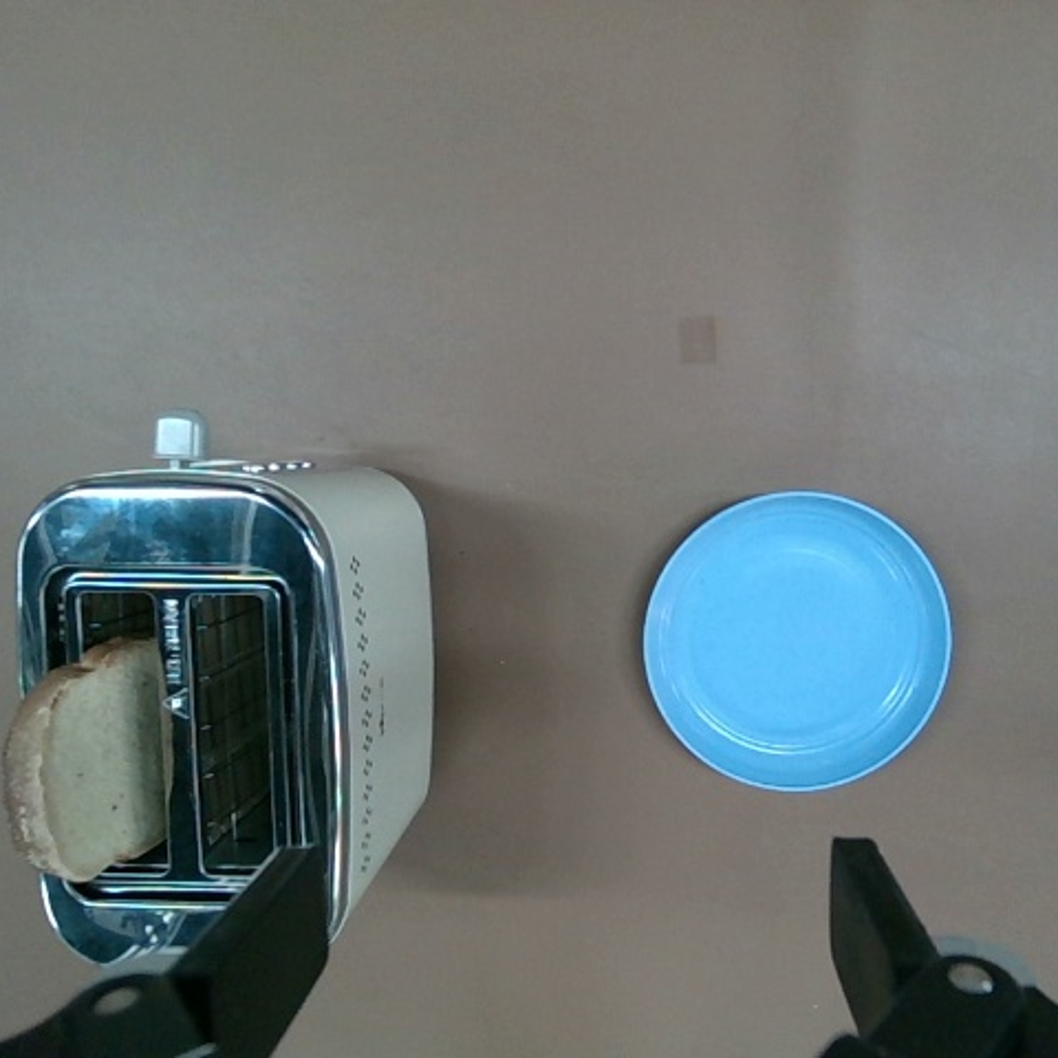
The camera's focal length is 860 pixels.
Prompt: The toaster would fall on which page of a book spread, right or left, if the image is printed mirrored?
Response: right

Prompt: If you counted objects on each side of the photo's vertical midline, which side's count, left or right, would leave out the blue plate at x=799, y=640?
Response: left

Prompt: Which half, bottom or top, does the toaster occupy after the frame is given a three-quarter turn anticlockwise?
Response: top

